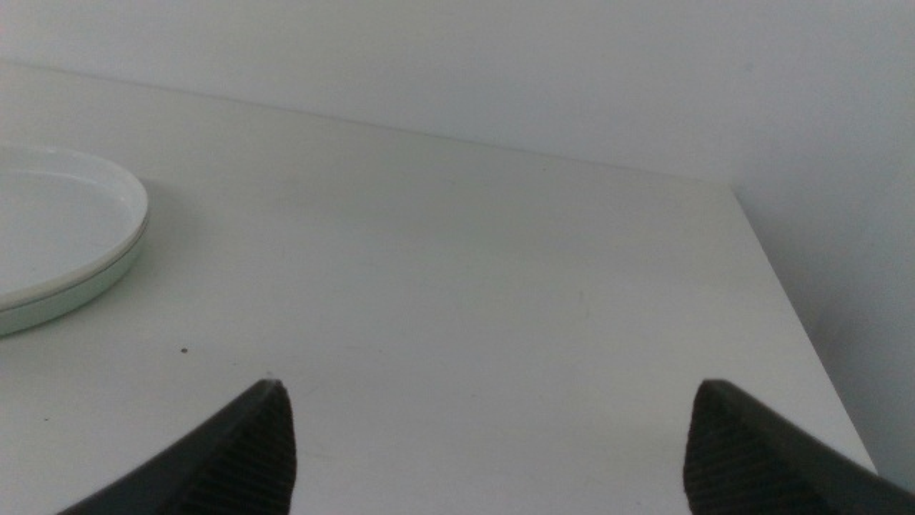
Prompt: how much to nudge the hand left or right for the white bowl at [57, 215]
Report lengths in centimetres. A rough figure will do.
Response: The lateral offset of the white bowl at [57, 215] from the gripper fingertips is 26 centimetres left.

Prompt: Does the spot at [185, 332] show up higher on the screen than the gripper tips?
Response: Yes.

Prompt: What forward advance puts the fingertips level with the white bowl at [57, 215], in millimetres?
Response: The forward offset of the white bowl at [57, 215] from the gripper's fingertips along the approach axis is 299 millimetres.

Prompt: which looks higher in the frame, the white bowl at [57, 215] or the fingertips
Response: In the frame, the white bowl at [57, 215] appears higher than the fingertips.

